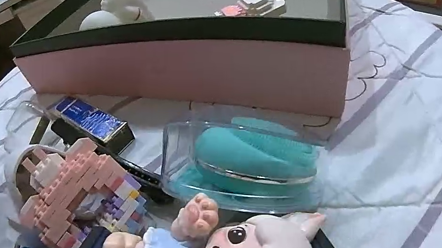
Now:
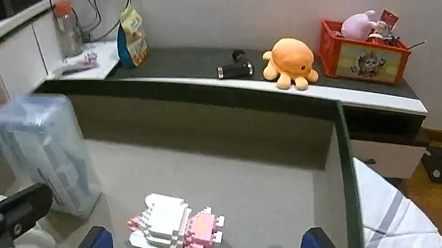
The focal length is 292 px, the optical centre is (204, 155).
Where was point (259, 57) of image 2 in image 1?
out of view
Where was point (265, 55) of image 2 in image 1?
out of view
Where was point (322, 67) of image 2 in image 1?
out of view
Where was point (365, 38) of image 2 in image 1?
out of view
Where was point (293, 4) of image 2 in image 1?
out of view
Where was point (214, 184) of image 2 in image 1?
out of view
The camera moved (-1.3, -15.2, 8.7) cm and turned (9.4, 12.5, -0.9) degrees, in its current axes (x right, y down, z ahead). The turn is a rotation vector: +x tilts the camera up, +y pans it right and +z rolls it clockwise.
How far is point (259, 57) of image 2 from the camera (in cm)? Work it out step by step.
In image 1: out of view, so can't triangulate
Estimated depth: about 107.1 cm
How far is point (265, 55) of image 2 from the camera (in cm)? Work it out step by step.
In image 1: out of view, so can't triangulate
Estimated depth: about 98.8 cm
